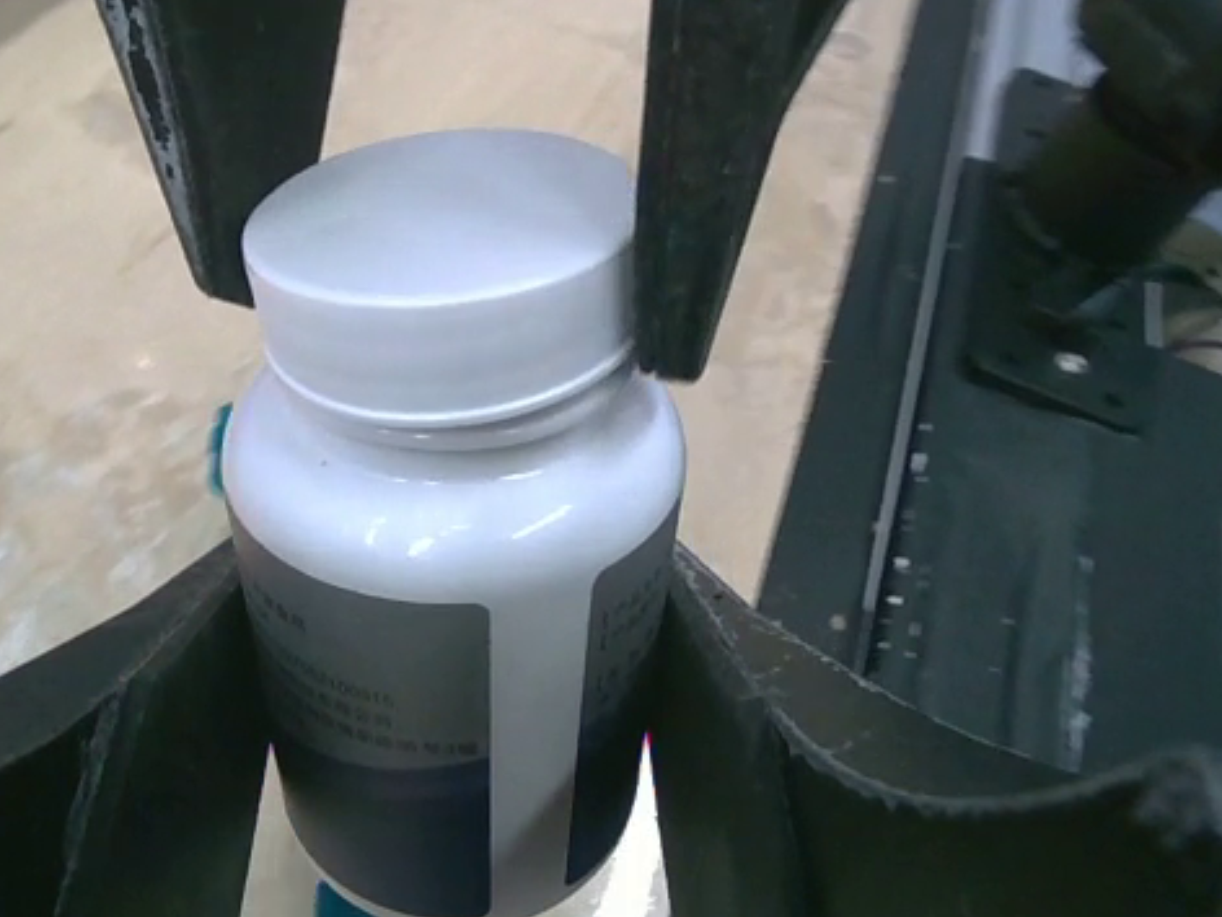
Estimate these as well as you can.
how wide the white pill bottle is? Answer in centimeters. -> 4.6 cm
Hey, how wide's the white cap? Answer in centimeters. -> 3.3 cm
Give me the longest visible dimension of the white pill bottle. Answer in centimeters. -> 9.5 cm
What's the depth to the white pill bottle? Answer in centimeters. -> 9.2 cm
